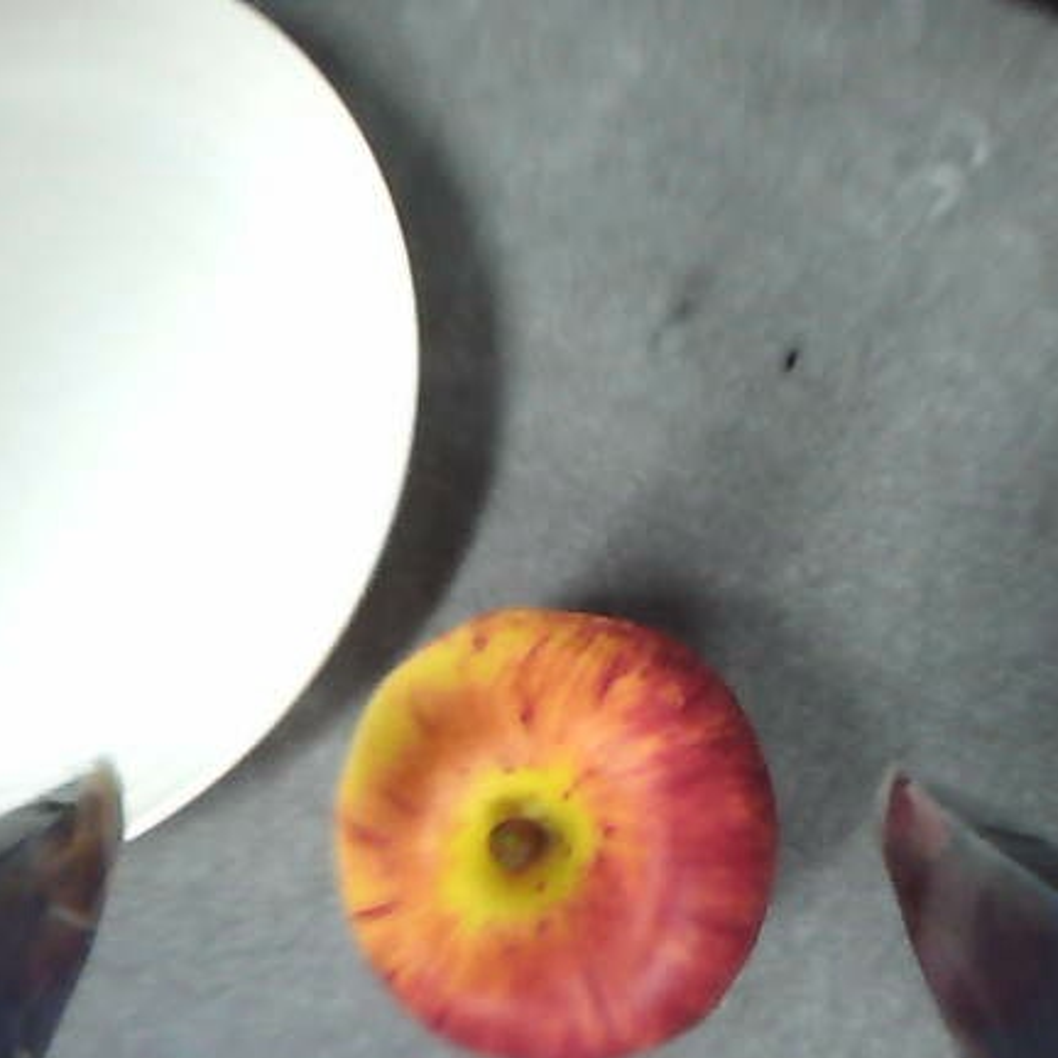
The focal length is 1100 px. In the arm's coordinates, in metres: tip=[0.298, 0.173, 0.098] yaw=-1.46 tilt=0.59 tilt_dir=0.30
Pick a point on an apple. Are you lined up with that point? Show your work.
Apple: pixel (557, 838)
Spot straight below the gripper: (529, 800)
Error right in the image ≈ 0.003 m
Error up in the image ≈ -0.005 m
Image right, in the arm's axes = (cos(yaw), sin(yaw)) = (cos(-1.46), sin(-1.46)) = (0.111, -0.994)
Image up, in the arm's axes = (-sin(yaw), cos(yaw)) = (0.994, 0.111)
Move = error right × image right + error up × image up = 0.003 × (0.111, -0.994) + (-0.005) × (0.994, 0.111) = (-0.005, -0.004) m
Goal = tip + move = (0.298, 0.173) + (-0.005, -0.004) = (0.293, 0.169) m
Length of the move = √((-0.005)² + (-0.004)²) = 0.006 m
Lined up (within 0.02 m)? 0.006 < 0.02, so yes
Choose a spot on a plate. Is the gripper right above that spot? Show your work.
Plate: pixel (13, 415)
Spot straight below the gripper: (529, 800)
Error right in the image ≈ -0.122 m
Error up in the image ≈ 0.085 m
Image right, in the arm's axes = (cos(yaw), sin(yaw)) = (cos(-1.46), sin(-1.46)) = (0.111, -0.994)
Image up, in the arm's axes = (-sin(yaw), cos(yaw)) = (0.994, 0.111)
Move = error right × image right + error up × image up = -0.122 × (0.111, -0.994) + 0.085 × (0.994, 0.111) = (0.071, 0.131) m
Goal = tip + move = (0.298, 0.173) + (0.071, 0.131) = (0.369, 0.304) m
Length of the move = √(0.071² + 0.131²) = 0.149 m
Lined up (within 0.02 m)? 0.149 ≥ 0.02, so no
